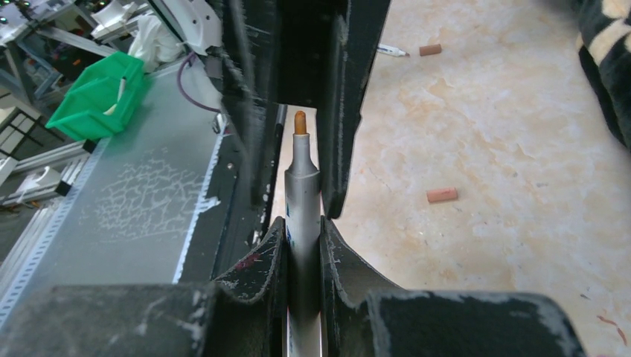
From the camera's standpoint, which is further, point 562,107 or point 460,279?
point 562,107

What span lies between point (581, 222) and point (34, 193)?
941 mm

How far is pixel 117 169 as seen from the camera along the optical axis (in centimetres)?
65.1

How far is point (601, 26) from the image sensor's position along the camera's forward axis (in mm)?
308

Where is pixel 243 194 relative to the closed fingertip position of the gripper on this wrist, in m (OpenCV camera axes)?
(-0.101, 0.000, 0.322)

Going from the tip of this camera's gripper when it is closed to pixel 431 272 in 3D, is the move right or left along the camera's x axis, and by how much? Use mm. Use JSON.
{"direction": "right", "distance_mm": 116}

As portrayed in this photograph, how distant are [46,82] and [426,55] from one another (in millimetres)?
3837

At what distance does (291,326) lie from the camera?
0.388 ft

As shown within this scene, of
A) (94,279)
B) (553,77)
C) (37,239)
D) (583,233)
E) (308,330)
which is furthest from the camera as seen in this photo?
(37,239)

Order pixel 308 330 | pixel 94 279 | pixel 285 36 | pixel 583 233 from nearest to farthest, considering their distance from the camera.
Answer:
1. pixel 308 330
2. pixel 285 36
3. pixel 583 233
4. pixel 94 279

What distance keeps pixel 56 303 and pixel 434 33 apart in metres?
0.581

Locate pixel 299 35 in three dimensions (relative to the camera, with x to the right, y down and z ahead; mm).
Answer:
(-7, -65, 143)

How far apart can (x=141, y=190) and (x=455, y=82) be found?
54.5 centimetres

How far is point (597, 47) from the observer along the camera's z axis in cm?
30.5

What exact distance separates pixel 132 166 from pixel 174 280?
320mm

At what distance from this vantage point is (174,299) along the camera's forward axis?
3.4cm

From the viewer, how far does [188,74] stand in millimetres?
782

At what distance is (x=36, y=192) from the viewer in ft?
2.259

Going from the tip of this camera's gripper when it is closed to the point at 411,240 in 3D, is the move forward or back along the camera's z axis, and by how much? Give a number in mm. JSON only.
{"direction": "forward", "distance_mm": 188}

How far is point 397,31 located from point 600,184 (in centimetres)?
38.6

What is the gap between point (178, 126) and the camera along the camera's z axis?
653mm

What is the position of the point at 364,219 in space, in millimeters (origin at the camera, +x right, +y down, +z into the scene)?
(57, 44, 373)

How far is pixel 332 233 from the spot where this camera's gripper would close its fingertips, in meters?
0.031

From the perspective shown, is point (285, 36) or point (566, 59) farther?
point (566, 59)

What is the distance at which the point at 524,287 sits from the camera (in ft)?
0.899

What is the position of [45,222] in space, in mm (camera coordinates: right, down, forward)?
(-551, 84, 649)
